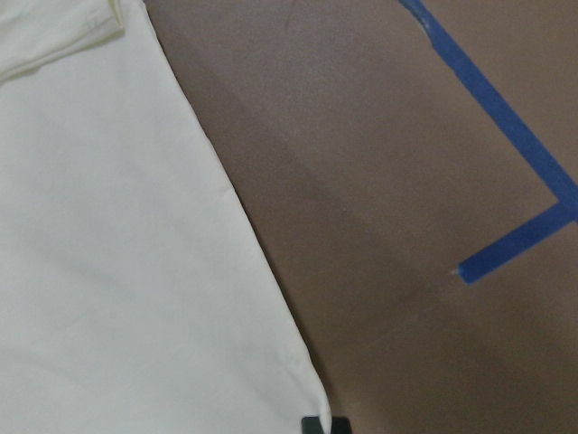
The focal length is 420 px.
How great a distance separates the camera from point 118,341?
0.744 ft

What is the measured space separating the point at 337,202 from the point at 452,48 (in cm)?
9.7

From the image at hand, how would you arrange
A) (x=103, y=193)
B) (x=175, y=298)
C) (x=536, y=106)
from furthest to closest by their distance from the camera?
(x=103, y=193) > (x=175, y=298) > (x=536, y=106)

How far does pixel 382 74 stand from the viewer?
0.217 m

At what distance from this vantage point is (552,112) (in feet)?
0.637

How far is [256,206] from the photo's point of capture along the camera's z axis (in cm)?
22.2

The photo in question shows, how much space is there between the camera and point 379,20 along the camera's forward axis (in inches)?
8.74

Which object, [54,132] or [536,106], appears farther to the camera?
[54,132]

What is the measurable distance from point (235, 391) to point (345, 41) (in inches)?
7.52

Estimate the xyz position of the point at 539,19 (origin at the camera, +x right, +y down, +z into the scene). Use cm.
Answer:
(12.2, -9.6, 20.3)

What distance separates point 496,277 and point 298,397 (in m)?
0.105

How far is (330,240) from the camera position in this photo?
0.688ft

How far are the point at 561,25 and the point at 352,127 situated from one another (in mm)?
110

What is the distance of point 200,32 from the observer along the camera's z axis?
0.248 metres

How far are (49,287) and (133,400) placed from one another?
83 millimetres

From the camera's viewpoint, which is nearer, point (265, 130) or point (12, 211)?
point (265, 130)

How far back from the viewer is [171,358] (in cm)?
21.8

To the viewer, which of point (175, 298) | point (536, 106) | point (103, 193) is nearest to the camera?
point (536, 106)

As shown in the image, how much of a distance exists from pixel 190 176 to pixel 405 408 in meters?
0.159

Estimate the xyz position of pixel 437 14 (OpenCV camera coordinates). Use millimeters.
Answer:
(76, -104, 215)

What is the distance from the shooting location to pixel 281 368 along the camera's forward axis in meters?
0.199

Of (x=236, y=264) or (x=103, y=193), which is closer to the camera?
(x=236, y=264)

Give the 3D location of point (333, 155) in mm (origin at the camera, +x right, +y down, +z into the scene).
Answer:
(23, -31, 216)
